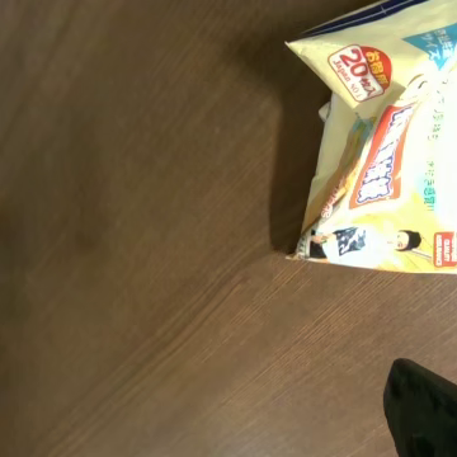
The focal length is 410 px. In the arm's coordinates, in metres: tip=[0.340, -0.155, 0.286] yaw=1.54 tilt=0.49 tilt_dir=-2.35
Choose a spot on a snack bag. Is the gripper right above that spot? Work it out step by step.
Snack bag: pixel (397, 56)
Going straight down, the gripper lands at: (302, 241)
Error right in the image ≈ 0.057 m
Error up in the image ≈ 0.121 m
Image right, in the arm's axes = (cos(yaw), sin(yaw)) = (cos(1.54), sin(1.54)) = (0.031, 1.000)
Image up, in the arm's axes = (-sin(yaw), cos(yaw)) = (-1.000, 0.031)
Move = error right × image right + error up × image up = 0.057 × (0.031, 1.000) + 0.121 × (-1.000, 0.031) = (-0.119, 0.061) m
New position = tip + move = (0.340, -0.155) + (-0.119, 0.061) = (0.221, -0.094) m
Length of the move = √((-0.119)² + 0.061²) = 0.134 m
Lined up (within 0.02 m)? 0.134 ≥ 0.02, so no
